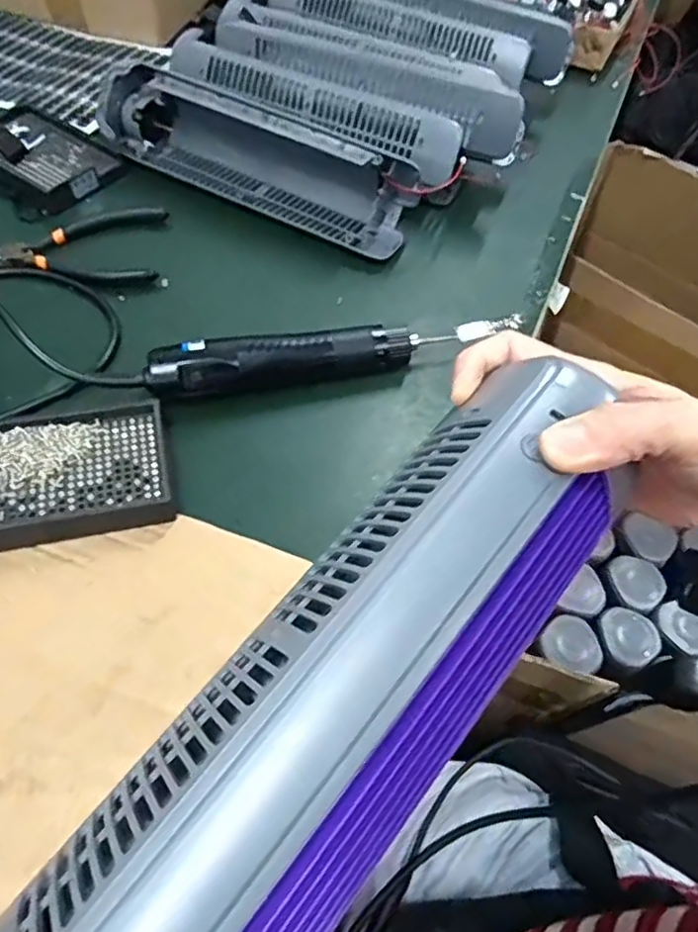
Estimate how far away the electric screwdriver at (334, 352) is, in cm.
48.6
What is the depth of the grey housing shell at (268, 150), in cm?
59.3
